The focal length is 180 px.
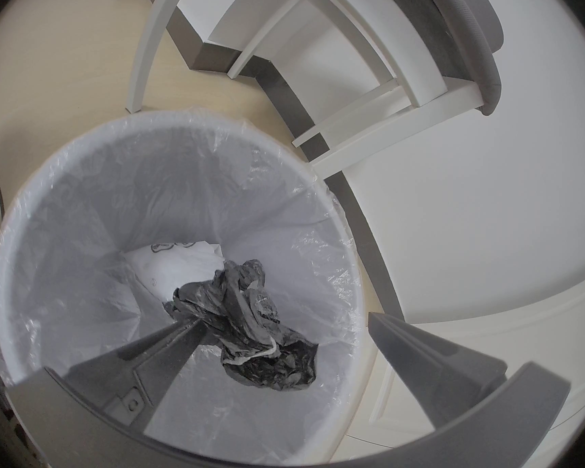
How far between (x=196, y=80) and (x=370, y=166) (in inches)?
23.42

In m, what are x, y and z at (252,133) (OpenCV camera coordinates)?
(-0.025, -0.064, 0.099)

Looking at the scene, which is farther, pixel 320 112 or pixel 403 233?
pixel 403 233

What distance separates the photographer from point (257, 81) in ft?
1.757

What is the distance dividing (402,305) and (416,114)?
2.946 feet

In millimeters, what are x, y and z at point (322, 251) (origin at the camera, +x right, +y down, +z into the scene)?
(28, 16, 162)

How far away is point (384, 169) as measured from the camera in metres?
0.523

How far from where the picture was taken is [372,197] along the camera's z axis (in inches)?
23.53

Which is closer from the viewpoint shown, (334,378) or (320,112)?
(334,378)

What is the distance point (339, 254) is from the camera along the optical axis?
0.158 metres

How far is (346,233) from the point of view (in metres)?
0.157

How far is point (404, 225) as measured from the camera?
1.915 feet

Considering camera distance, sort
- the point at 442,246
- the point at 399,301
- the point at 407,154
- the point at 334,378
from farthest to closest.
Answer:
the point at 399,301
the point at 442,246
the point at 407,154
the point at 334,378

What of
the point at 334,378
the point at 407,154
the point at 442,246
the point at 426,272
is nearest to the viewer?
the point at 334,378

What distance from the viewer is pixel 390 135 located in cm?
16.4

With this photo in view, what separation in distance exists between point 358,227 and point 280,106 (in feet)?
1.813

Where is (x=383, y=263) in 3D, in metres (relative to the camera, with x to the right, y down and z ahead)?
(0.392, 0.130, 0.709)

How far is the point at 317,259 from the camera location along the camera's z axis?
0.165 meters

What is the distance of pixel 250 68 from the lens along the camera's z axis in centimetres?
47.0

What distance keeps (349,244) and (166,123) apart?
160 millimetres

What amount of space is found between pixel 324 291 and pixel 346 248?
0.146 ft

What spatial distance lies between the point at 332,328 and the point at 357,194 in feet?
1.858

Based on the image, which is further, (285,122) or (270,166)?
(285,122)
